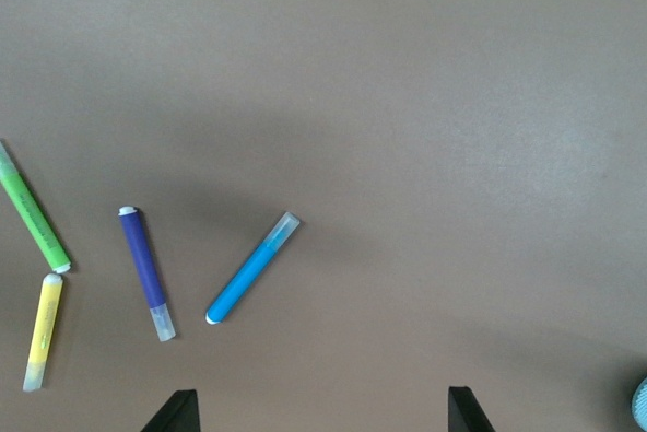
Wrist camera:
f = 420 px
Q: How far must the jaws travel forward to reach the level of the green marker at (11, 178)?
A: about 22.8 centimeters
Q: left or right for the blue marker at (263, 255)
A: left
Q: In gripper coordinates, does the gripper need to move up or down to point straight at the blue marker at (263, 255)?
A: up
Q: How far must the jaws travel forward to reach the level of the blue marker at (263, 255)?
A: about 22.6 centimeters
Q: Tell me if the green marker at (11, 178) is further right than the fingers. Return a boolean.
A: false
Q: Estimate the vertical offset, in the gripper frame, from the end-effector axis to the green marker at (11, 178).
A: up: 9.1 centimeters
